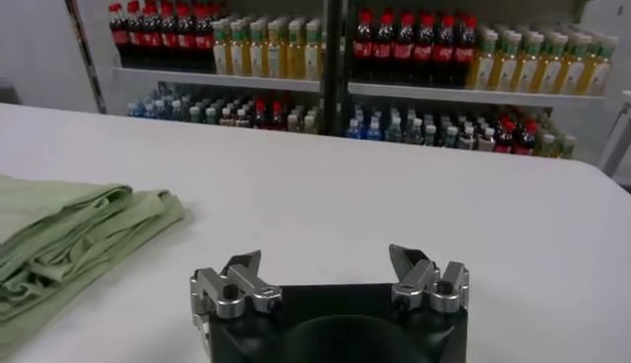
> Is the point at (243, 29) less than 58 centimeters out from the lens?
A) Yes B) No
B
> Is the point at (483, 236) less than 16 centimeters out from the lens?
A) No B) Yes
A
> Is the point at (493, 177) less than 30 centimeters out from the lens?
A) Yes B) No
B
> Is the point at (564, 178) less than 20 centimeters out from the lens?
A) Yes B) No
B
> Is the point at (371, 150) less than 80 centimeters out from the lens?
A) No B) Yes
B
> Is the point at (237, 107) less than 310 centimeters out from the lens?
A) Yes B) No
A
